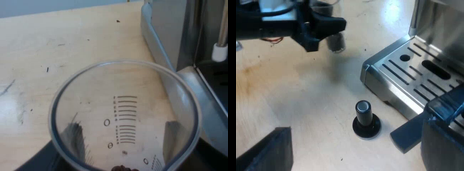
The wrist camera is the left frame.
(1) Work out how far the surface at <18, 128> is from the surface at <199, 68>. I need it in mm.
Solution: Roughly 225 mm.
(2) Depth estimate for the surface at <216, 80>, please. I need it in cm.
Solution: Looks like 22.5 cm.
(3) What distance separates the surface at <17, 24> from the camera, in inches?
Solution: I'd estimate 17.8 in.
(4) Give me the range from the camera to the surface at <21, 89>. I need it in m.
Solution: 0.317 m, roughly.
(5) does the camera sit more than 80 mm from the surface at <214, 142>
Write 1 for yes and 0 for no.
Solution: 1
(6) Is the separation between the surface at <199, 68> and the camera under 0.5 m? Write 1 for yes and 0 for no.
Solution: 1
